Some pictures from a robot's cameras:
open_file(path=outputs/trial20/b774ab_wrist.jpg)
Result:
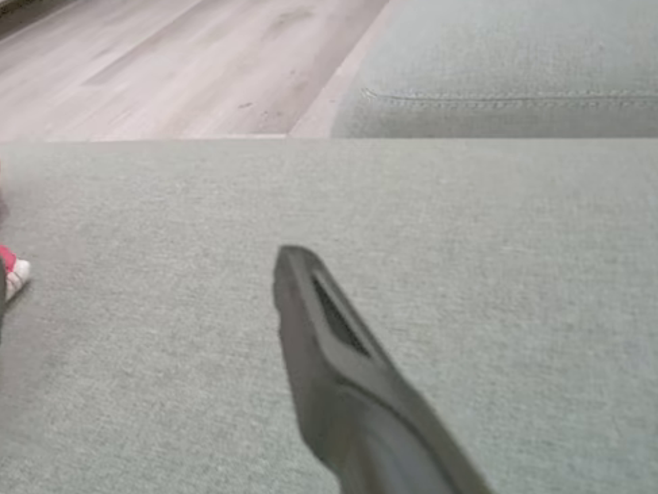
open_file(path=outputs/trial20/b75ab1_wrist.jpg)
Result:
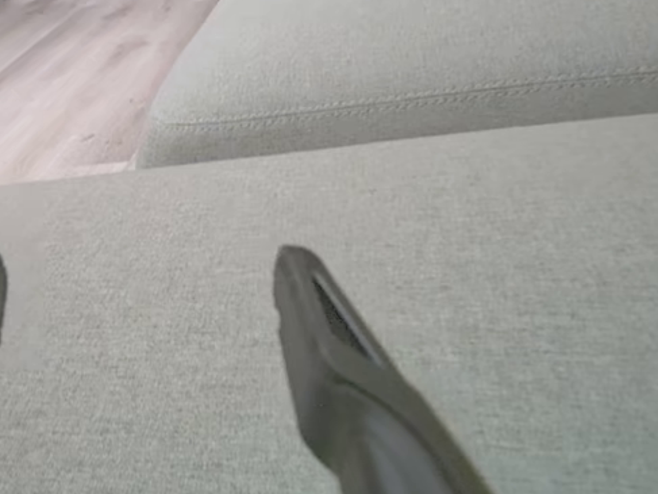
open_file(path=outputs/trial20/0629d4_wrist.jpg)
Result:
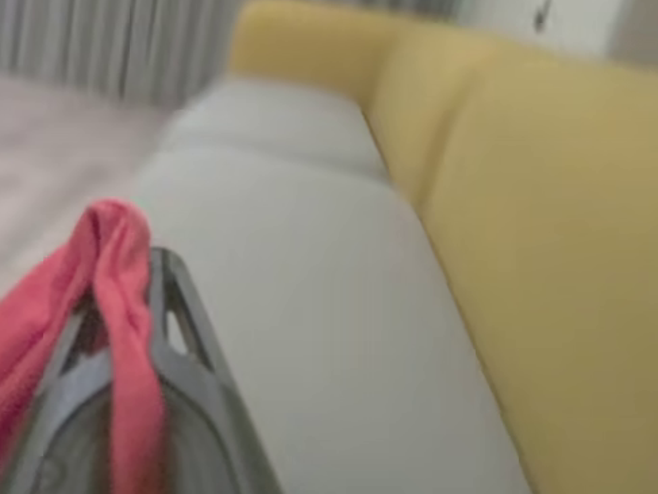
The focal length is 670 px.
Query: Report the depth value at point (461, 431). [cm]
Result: 69.4
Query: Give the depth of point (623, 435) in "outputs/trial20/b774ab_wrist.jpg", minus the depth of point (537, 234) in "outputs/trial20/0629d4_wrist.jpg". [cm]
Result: -69.7
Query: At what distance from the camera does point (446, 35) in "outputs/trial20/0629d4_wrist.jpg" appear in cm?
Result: 193.1
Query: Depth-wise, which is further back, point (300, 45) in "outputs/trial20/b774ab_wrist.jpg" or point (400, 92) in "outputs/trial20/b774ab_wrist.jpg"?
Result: point (300, 45) in "outputs/trial20/b774ab_wrist.jpg"
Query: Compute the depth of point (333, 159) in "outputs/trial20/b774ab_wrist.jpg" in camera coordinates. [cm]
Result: 39.2
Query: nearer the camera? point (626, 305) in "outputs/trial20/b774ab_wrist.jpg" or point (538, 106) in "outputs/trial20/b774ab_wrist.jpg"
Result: point (626, 305) in "outputs/trial20/b774ab_wrist.jpg"
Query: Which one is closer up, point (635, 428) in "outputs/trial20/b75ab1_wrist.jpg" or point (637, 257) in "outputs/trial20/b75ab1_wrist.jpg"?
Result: point (635, 428) in "outputs/trial20/b75ab1_wrist.jpg"
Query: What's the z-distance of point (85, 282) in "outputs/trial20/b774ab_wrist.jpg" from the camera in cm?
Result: 29.0
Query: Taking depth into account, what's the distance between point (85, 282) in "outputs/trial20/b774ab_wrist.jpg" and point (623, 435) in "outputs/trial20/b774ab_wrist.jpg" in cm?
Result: 20.4
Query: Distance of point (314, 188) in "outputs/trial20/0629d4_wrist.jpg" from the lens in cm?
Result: 128.0
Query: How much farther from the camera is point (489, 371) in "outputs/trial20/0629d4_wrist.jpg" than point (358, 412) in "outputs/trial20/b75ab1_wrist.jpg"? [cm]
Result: 82.2
